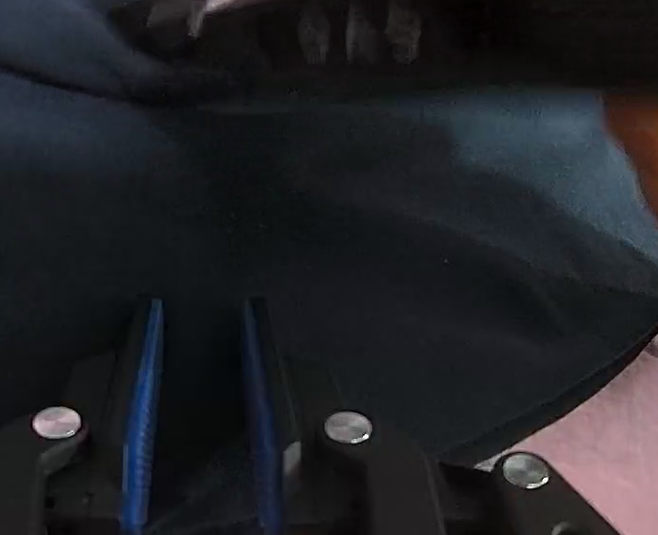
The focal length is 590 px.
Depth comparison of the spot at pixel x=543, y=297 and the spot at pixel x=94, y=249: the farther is the spot at pixel x=543, y=297.
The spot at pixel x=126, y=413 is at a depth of 8 centimetres.
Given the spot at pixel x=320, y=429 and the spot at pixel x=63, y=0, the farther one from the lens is the spot at pixel x=63, y=0.
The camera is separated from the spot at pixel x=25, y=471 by 7 centimetres.
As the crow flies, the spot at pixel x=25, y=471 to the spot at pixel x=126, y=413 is 2 centimetres.
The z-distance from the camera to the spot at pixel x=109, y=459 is 7 centimetres.
